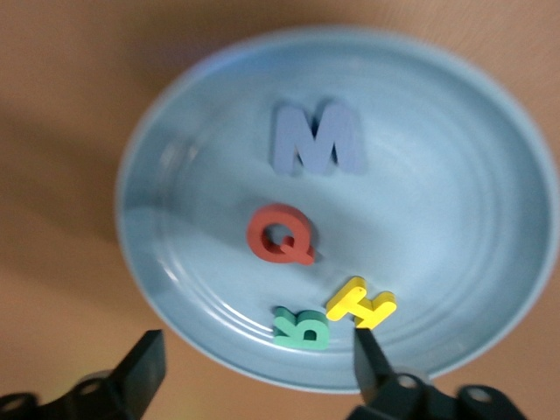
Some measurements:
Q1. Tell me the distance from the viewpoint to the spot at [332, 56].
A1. 12 cm

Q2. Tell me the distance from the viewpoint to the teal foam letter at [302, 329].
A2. 20 cm

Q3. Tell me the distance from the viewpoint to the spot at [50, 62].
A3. 15 cm

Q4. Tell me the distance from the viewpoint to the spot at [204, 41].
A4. 14 cm

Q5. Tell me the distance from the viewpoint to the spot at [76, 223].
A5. 20 cm

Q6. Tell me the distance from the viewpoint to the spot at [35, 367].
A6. 28 cm

